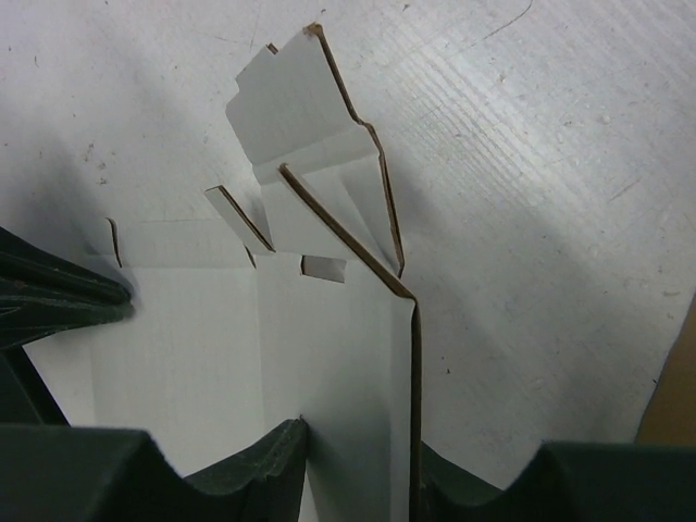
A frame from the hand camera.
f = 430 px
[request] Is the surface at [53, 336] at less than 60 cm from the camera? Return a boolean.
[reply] true
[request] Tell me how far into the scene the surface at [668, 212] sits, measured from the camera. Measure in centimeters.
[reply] 12.7
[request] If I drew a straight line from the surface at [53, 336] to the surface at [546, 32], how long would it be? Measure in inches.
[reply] 10.6
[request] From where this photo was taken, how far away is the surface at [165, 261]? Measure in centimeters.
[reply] 19.5
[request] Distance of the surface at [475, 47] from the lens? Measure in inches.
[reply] 5.3
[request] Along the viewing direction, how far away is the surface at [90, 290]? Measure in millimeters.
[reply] 195
